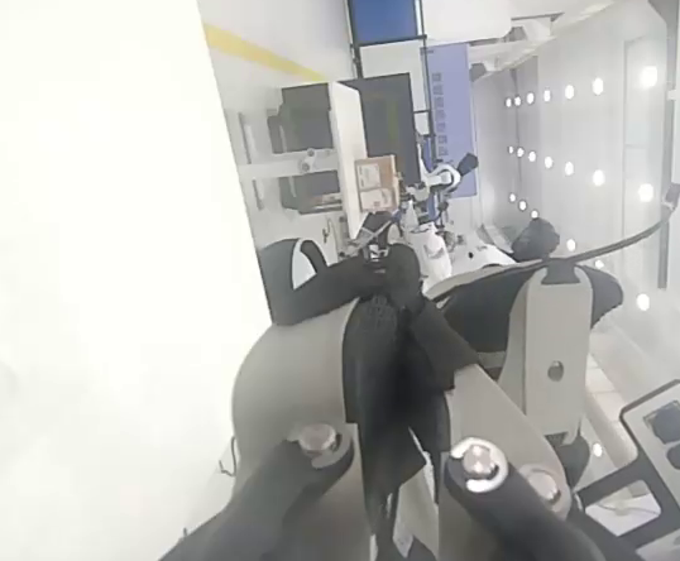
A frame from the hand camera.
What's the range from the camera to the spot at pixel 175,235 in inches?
23.7 inches
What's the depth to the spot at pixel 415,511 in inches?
8.1 inches
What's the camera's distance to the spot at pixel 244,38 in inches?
133.2 inches
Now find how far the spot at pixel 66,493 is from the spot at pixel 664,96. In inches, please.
252.5 inches
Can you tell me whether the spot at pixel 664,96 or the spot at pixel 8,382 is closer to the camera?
The spot at pixel 8,382
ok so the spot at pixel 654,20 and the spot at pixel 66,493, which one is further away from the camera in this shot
The spot at pixel 654,20
